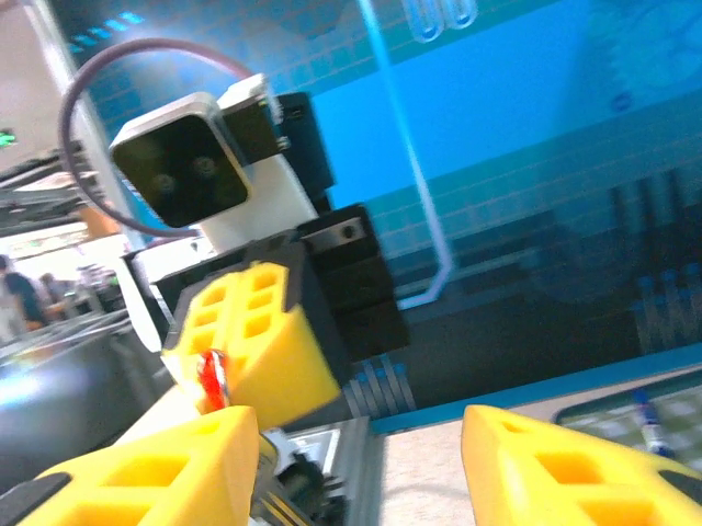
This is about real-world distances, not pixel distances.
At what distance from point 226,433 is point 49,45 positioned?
0.90 metres

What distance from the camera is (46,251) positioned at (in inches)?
180.28

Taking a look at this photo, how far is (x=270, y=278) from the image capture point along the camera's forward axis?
0.16m

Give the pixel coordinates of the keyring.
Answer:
[211,378]

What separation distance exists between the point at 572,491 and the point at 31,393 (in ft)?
11.79

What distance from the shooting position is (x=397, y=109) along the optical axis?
700mm

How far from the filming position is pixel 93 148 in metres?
0.75

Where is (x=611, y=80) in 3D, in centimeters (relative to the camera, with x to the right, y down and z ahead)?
(39.9, -28.9, 65.5)

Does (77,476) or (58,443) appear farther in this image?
(58,443)

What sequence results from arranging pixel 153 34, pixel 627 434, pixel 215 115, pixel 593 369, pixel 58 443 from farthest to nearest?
pixel 58 443, pixel 593 369, pixel 153 34, pixel 627 434, pixel 215 115

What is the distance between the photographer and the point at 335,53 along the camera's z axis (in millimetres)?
688

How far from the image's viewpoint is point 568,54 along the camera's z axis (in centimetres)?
65.3

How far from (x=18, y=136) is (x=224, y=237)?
463.1 cm

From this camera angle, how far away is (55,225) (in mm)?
4859

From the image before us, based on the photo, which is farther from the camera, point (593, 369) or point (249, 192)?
point (593, 369)

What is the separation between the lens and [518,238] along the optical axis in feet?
2.39

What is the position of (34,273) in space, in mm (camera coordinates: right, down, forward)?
(-3277, 61, 4378)

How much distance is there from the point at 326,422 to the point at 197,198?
76.9cm
